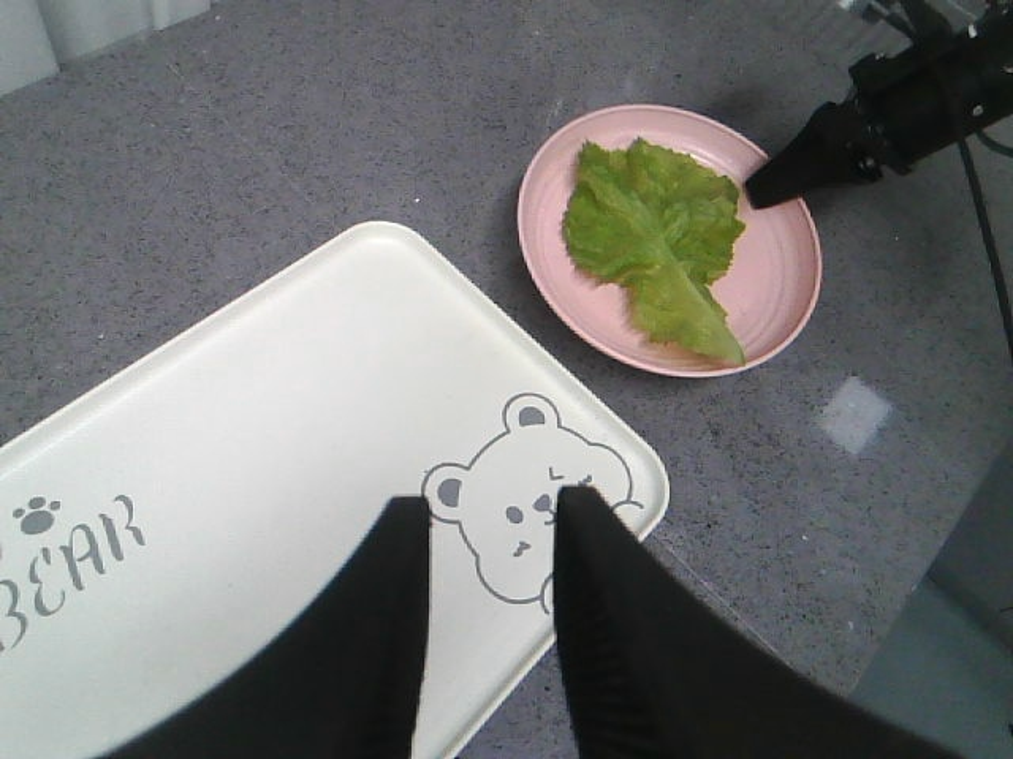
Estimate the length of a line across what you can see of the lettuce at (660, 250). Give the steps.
Actual span: about 11.1 cm
Opposite edges: (569, 252), (732, 250)
Span in pixels = sqrt((732 - 569)^2 + (252 - 250)^2) = 163 px
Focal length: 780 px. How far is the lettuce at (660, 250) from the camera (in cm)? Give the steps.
Depth = focal length * actual span / span in pixels = 780 * 11.1 / 163 = 53.1 cm
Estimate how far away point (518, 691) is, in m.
0.384
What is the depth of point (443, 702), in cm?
37.5
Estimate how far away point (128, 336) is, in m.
0.447
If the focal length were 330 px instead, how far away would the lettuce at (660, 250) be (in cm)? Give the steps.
Depth = focal length * actual span / span in pixels = 330 * 11.1 / 163 = 22.5 cm
